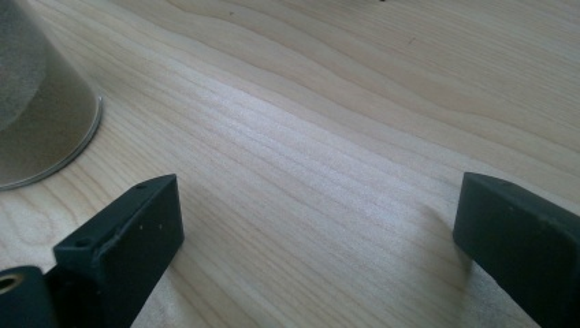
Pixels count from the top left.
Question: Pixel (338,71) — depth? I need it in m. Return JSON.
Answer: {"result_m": 0.159}

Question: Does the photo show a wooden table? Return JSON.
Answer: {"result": true}

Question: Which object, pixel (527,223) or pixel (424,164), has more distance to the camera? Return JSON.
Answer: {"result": "pixel (424,164)"}

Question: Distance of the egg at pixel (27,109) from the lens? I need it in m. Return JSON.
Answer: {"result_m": null}

